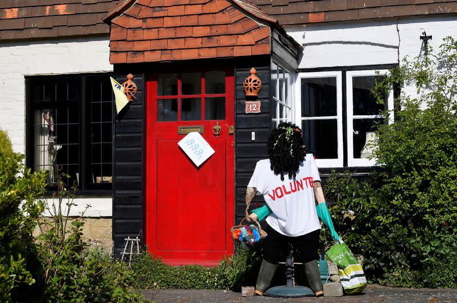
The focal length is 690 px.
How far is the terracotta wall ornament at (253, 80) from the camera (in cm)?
856.2
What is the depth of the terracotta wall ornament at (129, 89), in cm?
896.1
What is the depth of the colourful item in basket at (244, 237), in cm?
729.7
